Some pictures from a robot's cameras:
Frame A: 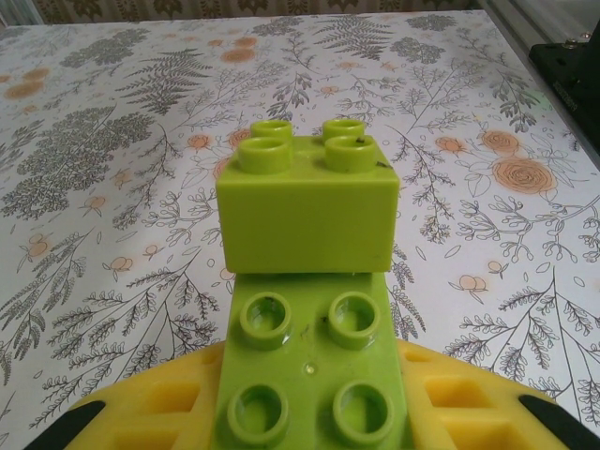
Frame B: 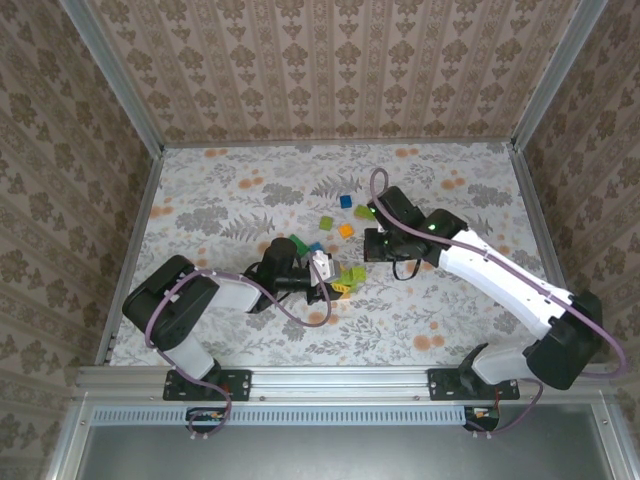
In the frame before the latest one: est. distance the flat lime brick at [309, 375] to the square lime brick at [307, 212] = 28 mm
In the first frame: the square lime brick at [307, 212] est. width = 31 mm
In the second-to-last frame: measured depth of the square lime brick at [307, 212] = 65 mm
